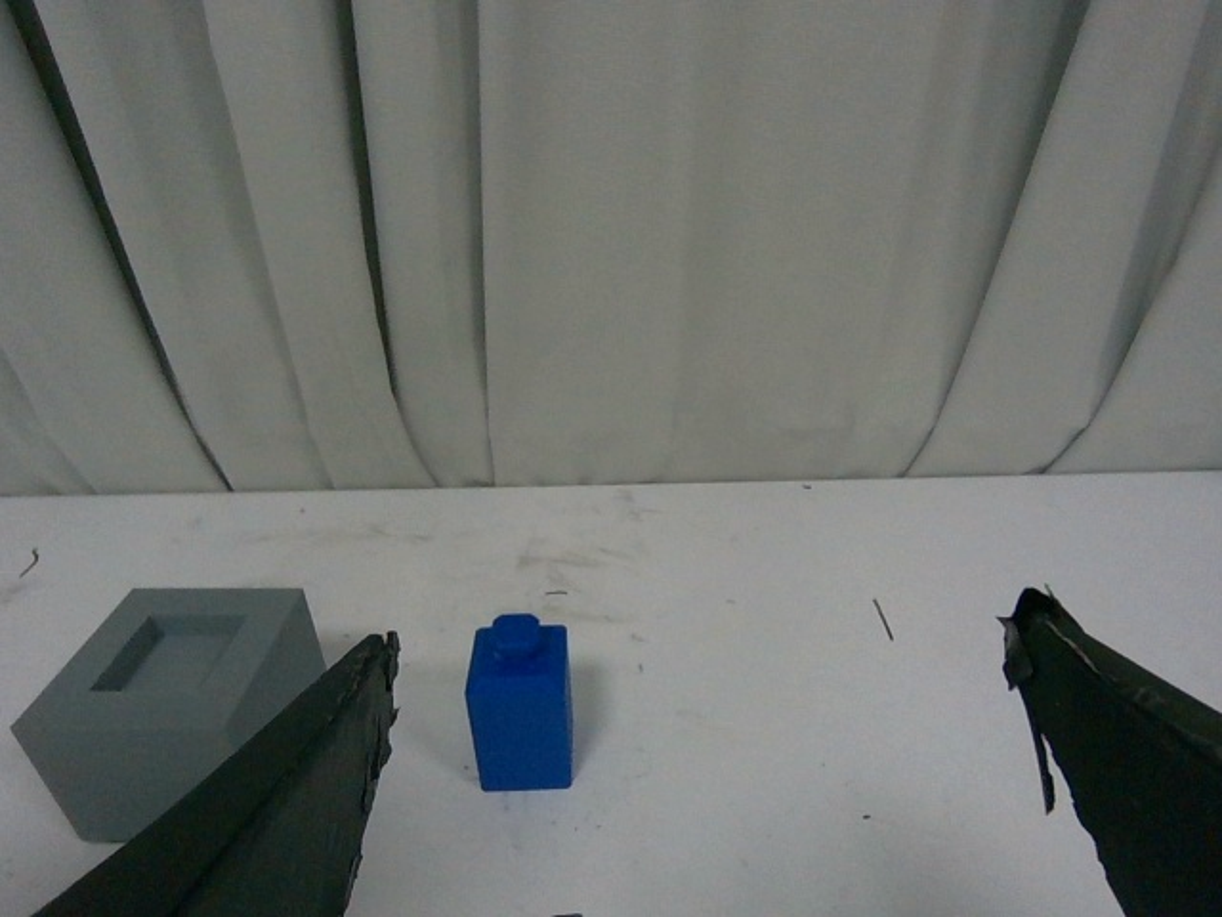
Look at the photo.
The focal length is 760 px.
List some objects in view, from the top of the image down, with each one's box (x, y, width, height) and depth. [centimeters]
- gray curtain: [0, 0, 1222, 493]; 47.5 cm
- gray block: [11, 588, 314, 254]; 34.8 cm
- blue block: [466, 613, 107, 178]; 33.8 cm

